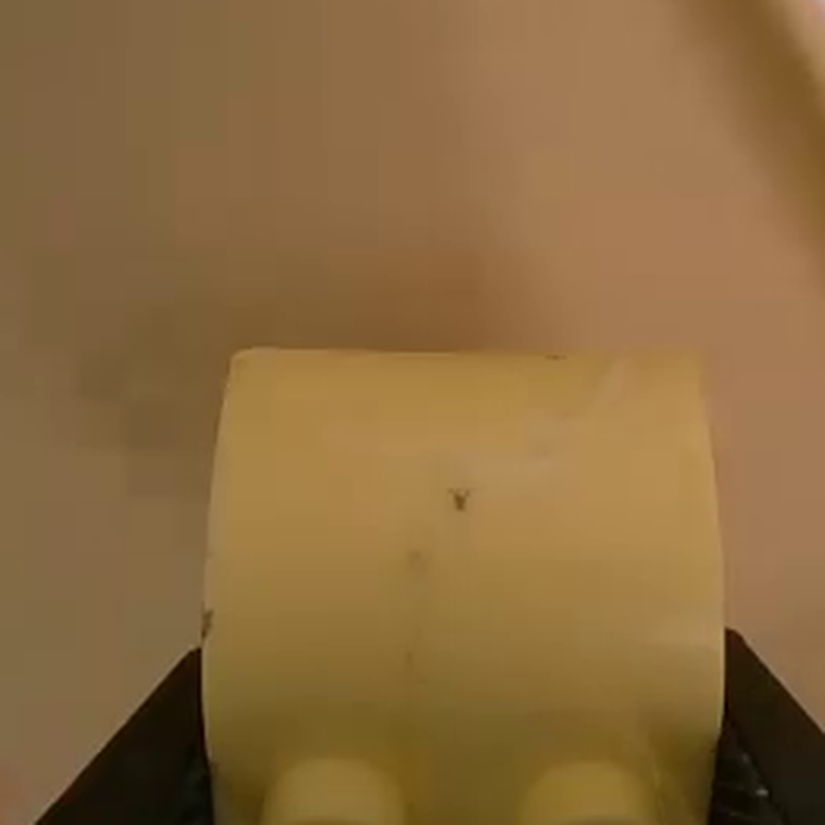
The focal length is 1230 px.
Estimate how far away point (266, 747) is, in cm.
7.6
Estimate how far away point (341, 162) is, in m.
0.116
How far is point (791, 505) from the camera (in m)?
0.127
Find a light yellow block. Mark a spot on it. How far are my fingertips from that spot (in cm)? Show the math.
Where the fingertips would meet: at (461, 706), depth ≈ 9.5 cm
Light yellow block: at (467, 562), depth ≈ 7.7 cm
Ahead = object depth - fingertip depth = 7.7 - 9.5 = -1.8 cm
Right of the fingertips ≈ 0.0 cm
Down from the fingertips ≈ -1.6 cm
Total distance = √(ahead² + right² + down²) = √((-1.8)² + 0.0² + (-1.6)²) = 2.4 cm
